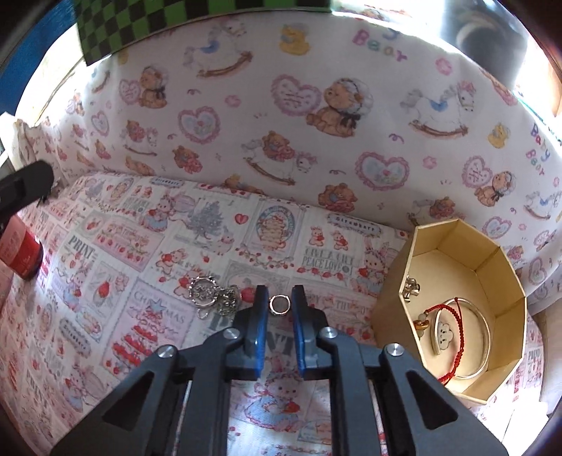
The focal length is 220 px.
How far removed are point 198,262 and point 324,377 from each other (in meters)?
0.109

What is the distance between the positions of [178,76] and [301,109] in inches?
3.38

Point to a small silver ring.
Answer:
(278, 303)

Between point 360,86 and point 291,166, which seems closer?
point 360,86

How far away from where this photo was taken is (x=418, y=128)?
0.093m

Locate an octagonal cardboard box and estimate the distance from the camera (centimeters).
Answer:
(400, 281), 9.5 centimeters

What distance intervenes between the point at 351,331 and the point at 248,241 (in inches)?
3.58

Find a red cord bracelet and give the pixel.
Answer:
(461, 337)

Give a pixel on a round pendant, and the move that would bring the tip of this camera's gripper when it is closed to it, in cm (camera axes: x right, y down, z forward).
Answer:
(211, 296), offset (-4.4, 0.1, -0.3)

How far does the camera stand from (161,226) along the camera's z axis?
156 millimetres

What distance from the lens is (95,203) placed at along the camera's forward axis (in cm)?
17.2

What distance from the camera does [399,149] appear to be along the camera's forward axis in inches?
4.26

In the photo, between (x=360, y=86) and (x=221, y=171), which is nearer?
(x=360, y=86)

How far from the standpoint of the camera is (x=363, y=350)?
7.1 cm

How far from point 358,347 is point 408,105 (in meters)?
0.121

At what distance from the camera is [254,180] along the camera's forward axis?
0.167 metres

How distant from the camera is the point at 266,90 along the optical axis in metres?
0.104

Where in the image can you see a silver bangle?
[485,332]

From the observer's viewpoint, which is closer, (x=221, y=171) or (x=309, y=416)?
(x=309, y=416)

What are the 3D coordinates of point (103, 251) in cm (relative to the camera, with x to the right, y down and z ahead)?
(-14.8, 1.2, 13.6)

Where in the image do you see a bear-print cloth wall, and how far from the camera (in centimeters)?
(281, 123), 12.0 centimeters

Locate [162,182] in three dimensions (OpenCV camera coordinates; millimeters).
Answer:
(-115, -53, 184)

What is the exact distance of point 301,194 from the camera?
165 millimetres
